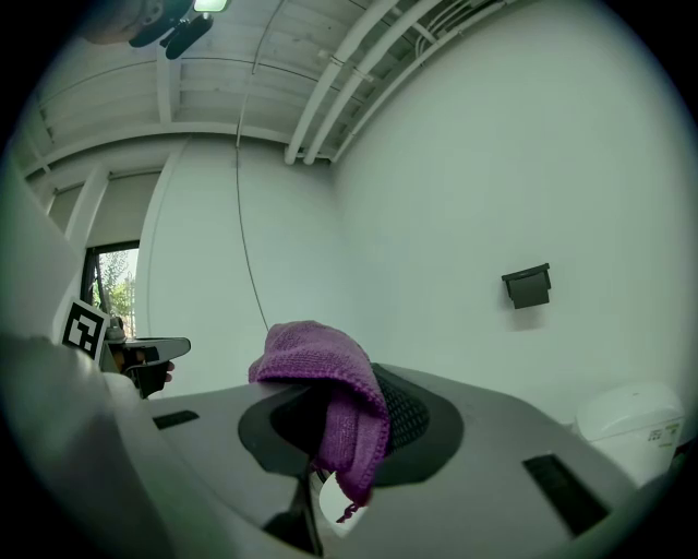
1. Which is the more distant of point (467, 237) and point (310, 344)?
point (467, 237)
2. Which is more close to camera, the purple knitted cloth near (320, 353) or point (418, 242)?
the purple knitted cloth near (320, 353)
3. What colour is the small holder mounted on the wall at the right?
The holder on the wall is black.
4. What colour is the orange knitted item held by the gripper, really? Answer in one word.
Purple
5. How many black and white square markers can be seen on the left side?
Just one
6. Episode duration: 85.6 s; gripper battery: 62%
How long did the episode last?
The episode lasted 85.6 s.
